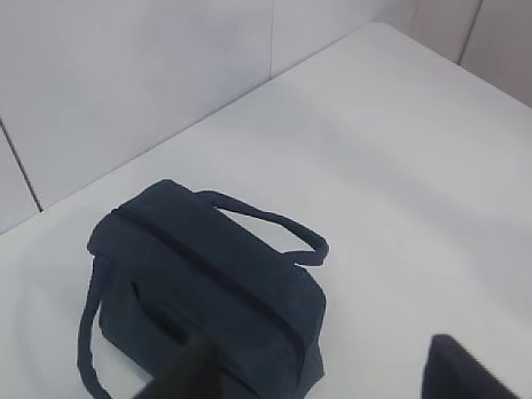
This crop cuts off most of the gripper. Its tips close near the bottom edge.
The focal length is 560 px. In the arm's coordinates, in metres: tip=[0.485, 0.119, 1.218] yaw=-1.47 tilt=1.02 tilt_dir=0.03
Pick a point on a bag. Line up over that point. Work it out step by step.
Bag: at (202, 307)
Going straight down, the gripper lands: below the image
Gap right in the image ≈ -0.060 m
Gap up in the image ≈ 0.180 m
Image right, in the arm's axes = (cos(yaw), sin(yaw)) = (cos(-1.47), sin(-1.47)) = (0.101, -0.995)
Image up, in the arm's axes = (-sin(yaw), cos(yaw)) = (0.995, 0.101)
Move = gap right · image right + gap up · image up = -0.060 · (0.101, -0.995) + 0.180 · (0.995, 0.101) = (0.173, 0.078) m
Target = tip + move = (0.485, 0.119) + (0.173, 0.078) = (0.658, 0.197) m
Distance to move = √(0.173² + 0.078²) = 0.190 m
Lined up before moving (within 0.02 m)? 0.190 ≥ 0.02, so no
